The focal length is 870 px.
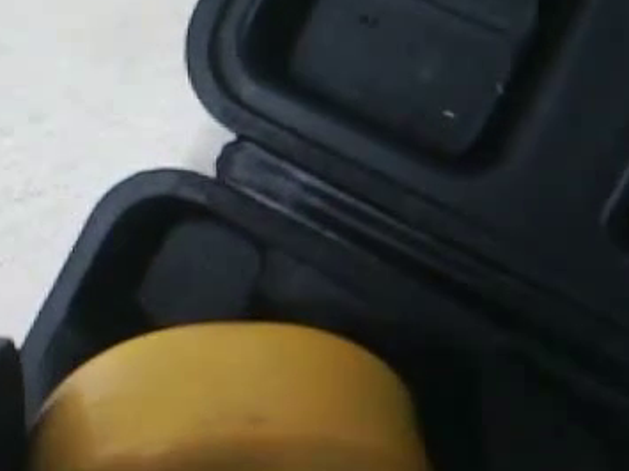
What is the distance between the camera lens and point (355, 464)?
0.310 ft

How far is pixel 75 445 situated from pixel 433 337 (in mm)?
61

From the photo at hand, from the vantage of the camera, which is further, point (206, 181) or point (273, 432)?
point (206, 181)

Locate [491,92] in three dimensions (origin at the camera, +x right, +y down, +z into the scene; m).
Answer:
(0.028, -0.023, 0.143)

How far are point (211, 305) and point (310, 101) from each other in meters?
0.04

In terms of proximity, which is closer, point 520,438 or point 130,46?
point 520,438

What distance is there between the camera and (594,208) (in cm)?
13.3

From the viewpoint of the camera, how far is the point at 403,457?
101mm

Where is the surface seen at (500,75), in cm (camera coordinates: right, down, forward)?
(3.0, -2.6, 14.3)

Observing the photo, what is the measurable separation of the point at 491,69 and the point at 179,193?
0.05 metres

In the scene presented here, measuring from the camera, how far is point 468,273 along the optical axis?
0.13m

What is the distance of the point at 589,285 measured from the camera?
13.2cm

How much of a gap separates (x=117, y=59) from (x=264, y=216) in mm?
50

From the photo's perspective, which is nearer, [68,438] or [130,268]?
[68,438]

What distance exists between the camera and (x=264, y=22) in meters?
0.14

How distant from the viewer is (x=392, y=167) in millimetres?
134

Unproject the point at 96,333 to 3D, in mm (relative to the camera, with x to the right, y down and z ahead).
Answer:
(-36, 16, 143)

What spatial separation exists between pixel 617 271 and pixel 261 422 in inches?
2.53

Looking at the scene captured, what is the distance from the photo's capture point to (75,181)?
0.533 feet

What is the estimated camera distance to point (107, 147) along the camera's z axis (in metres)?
0.16

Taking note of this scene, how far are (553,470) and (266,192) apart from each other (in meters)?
0.06
